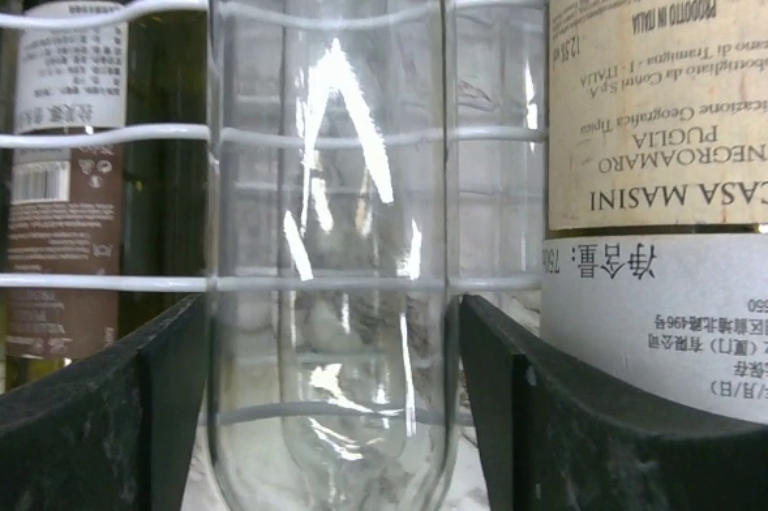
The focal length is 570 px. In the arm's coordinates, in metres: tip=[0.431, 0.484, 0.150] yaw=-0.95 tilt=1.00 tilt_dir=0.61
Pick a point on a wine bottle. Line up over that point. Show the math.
Wine bottle: pixel (330, 245)
Going straight down, the gripper lands at: (338, 307)
Offset right in the image ≈ -0.002 m
Offset up in the image ≈ 0.018 m
Image right, in the arm's axes = (cos(yaw), sin(yaw)) = (cos(-0.95), sin(-0.95)) = (0.582, -0.813)
Image up, in the arm's axes = (-sin(yaw), cos(yaw)) = (0.813, 0.582)
Move = offset right × image right + offset up × image up = -0.002 × (0.582, -0.813) + 0.018 × (0.813, 0.582) = (0.013, 0.012) m
Target = tip + move = (0.431, 0.484) + (0.013, 0.012) = (0.444, 0.496) m
Length of the move = √(0.013² + 0.012²) = 0.018 m
Lined up to begin with (within 0.02 m)? 0.018 < 0.02, so yes
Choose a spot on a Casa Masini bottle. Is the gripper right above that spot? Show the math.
Casa Masini bottle: pixel (715, 115)
Going straight down, the gripper lands at: (338, 307)
Offset right in the image ≈ 0.069 m
Offset up in the image ≈ 0.033 m
Image right, in the arm's axes = (cos(yaw), sin(yaw)) = (cos(-0.95), sin(-0.95)) = (0.582, -0.813)
Image up, in the arm's axes = (-sin(yaw), cos(yaw)) = (0.813, 0.582)
Move = offset right × image right + offset up × image up = 0.069 × (0.582, -0.813) + 0.033 × (0.813, 0.582) = (0.067, -0.037) m
Target = tip + move = (0.431, 0.484) + (0.067, -0.037) = (0.498, 0.447) m
Length of the move = √(0.067² + (-0.037)²) = 0.077 m
Lined up (within 0.02 m)? 0.077 ≥ 0.02, so no
